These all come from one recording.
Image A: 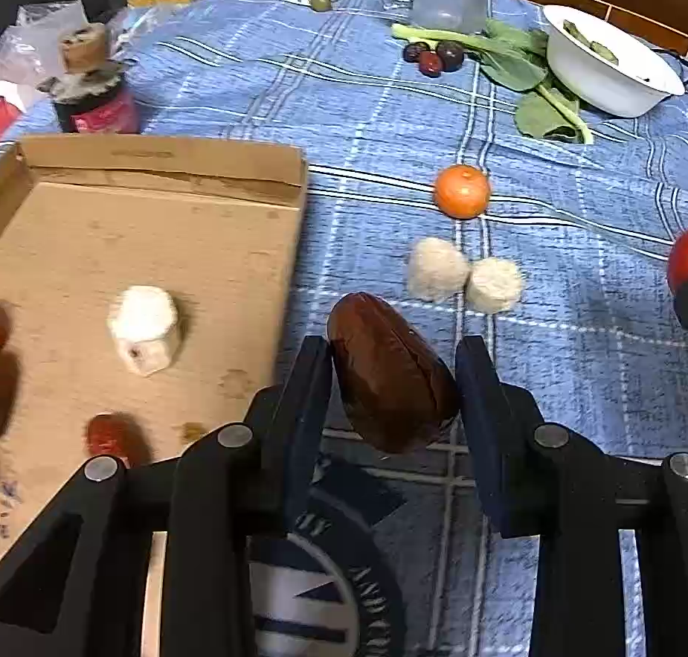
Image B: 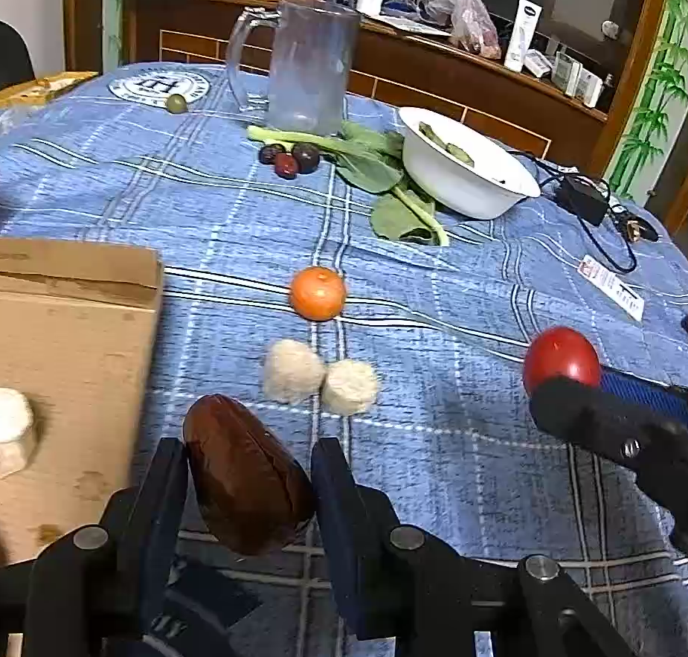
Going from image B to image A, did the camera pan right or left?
left
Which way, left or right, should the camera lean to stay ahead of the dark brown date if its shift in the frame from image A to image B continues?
left
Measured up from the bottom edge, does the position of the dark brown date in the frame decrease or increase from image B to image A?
increase
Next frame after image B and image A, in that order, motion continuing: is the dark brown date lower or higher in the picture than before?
higher
